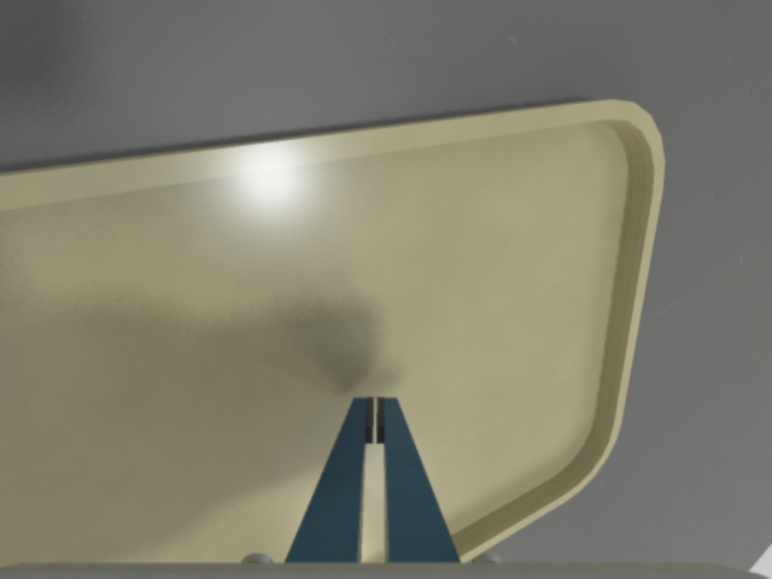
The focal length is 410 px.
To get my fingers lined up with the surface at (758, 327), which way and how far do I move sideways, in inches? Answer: right 10 inches
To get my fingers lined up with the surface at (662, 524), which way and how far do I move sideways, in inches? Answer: right 8 inches
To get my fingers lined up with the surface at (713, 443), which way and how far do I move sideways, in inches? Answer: right 10 inches
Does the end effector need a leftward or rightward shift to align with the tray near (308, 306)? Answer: left
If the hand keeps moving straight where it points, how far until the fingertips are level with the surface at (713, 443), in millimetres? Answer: roughly 125 millimetres
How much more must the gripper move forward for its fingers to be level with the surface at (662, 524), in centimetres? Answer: roughly 11 centimetres
